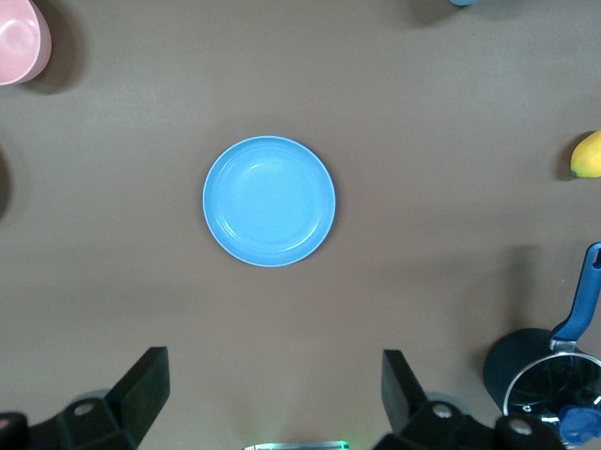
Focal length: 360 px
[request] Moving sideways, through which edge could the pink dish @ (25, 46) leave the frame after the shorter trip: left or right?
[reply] left
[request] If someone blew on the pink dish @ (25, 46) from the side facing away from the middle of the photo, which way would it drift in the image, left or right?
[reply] right
